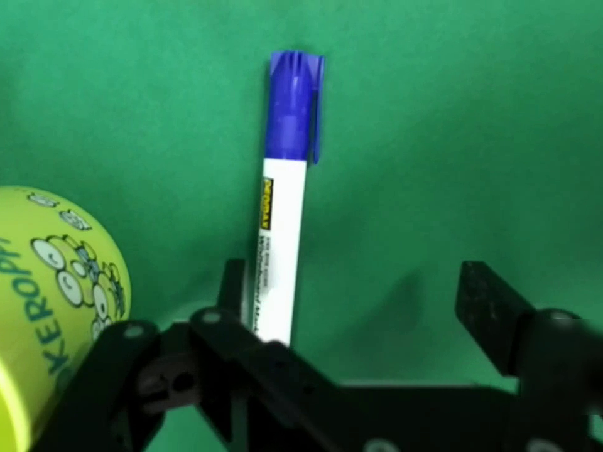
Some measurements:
The distance between the lens and the blue marker at pixel <281, 200> is 16.5 centimetres.
The blue marker at pixel <281, 200> lies at a distance from the yellow mug at pixel <24, 251> of about 8.4 centimetres.
The real-world distance between pixel <271, 265> and pixel <551, 134> is approximately 12.1 centimetres.
The Euclidean distance from pixel <488, 225> to pixel <468, 92> measures 5.3 centimetres.
As far as I can tell, the yellow mug at pixel <24, 251> is 11.0 centimetres from the camera.
From the viewpoint of this photo, pixel <488, 225> is 19.2 centimetres away.
Comparing how far pixel <468, 92> and pixel <25, 20> are from the camera, the farther is pixel <468, 92>.
